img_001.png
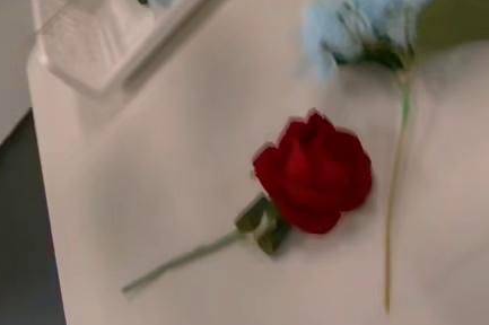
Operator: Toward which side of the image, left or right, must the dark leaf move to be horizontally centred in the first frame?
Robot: left
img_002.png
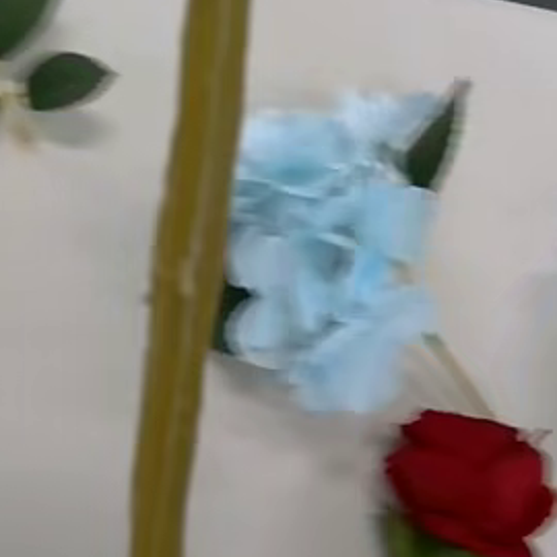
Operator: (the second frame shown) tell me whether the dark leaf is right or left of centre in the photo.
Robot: left
